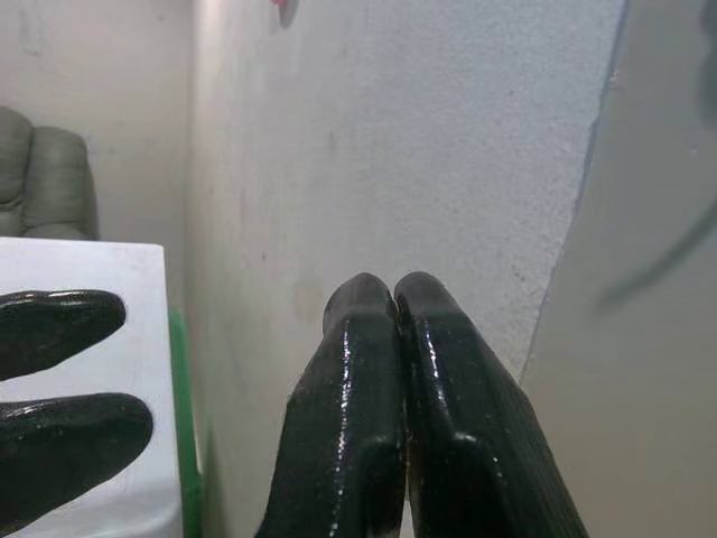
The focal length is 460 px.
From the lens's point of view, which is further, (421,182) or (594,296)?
(421,182)

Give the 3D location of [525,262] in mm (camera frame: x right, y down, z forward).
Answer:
(63, 0, 170)

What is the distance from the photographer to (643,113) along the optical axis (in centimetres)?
13.0

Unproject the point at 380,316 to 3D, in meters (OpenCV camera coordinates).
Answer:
(0.004, 0.009, 0.073)

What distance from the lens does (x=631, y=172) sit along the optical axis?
0.437ft

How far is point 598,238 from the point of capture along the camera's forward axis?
0.143 metres

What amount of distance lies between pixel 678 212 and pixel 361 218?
0.672 ft

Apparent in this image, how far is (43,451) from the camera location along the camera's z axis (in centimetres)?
10.5

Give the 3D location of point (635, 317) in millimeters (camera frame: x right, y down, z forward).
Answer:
(81, 16, 131)

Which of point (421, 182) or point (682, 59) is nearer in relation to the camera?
point (682, 59)

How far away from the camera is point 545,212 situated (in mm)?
162

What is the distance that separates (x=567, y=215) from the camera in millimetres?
153

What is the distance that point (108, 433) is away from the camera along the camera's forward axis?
11.5cm

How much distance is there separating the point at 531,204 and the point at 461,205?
0.043 m

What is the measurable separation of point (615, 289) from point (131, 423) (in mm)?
143

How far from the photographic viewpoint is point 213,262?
0.975 meters

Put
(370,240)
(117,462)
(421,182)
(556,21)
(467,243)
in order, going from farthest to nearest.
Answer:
(370,240), (421,182), (467,243), (556,21), (117,462)

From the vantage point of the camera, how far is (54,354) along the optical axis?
0.161 m

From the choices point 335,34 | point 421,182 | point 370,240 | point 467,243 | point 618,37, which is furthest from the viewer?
point 335,34

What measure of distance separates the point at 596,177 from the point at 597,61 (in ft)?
0.123

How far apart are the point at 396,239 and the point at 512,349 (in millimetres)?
105

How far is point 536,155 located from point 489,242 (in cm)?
4.0
